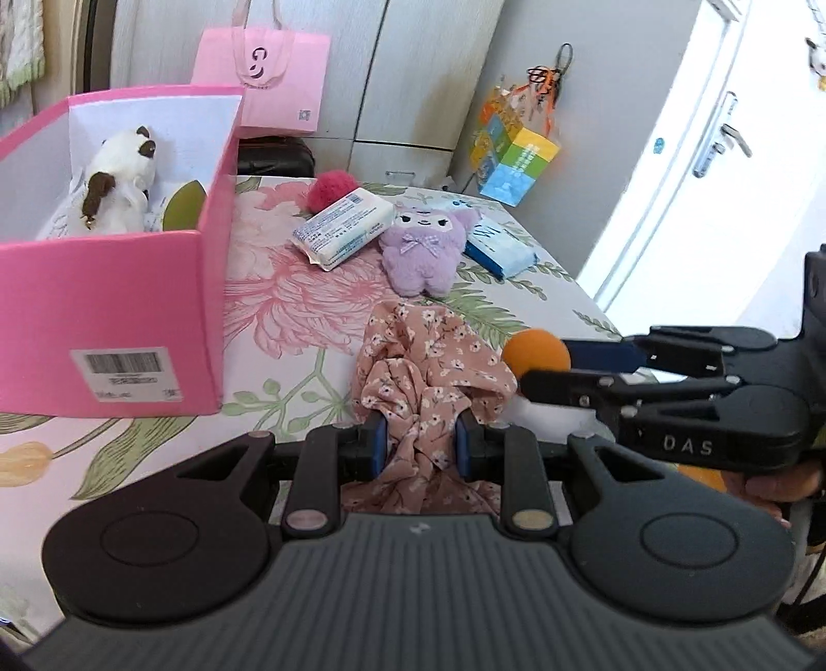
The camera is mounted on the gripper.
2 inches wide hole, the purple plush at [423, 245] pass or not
no
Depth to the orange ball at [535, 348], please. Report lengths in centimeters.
I'd estimate 19.9 centimeters.
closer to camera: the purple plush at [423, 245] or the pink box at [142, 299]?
It's the pink box.
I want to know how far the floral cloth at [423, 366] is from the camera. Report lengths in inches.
Approximately 5.8 inches.
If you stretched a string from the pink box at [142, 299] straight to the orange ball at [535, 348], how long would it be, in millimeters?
It comes to 185 millimeters.
